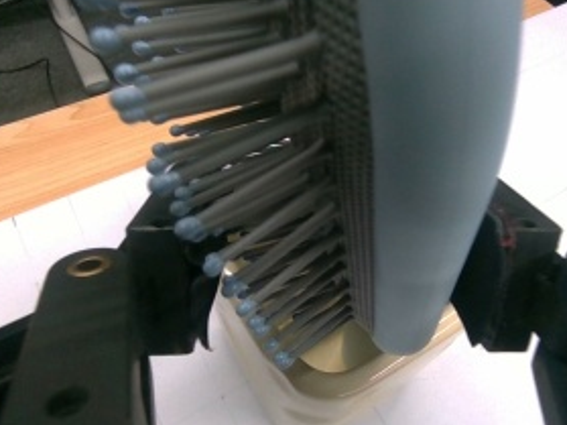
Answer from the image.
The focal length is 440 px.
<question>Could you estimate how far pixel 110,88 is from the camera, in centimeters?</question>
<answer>126.9 cm.</answer>
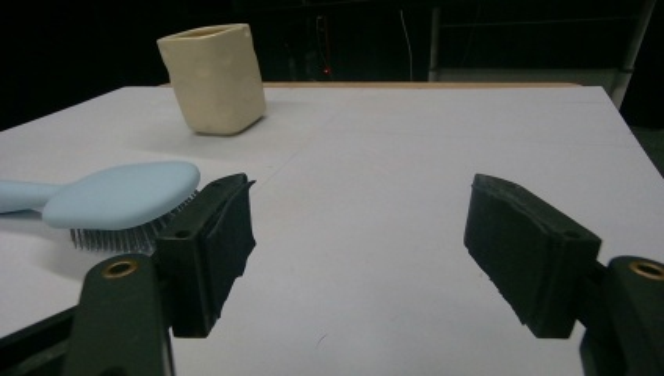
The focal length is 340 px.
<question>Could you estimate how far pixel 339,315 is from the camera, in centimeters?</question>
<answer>16.8 cm.</answer>
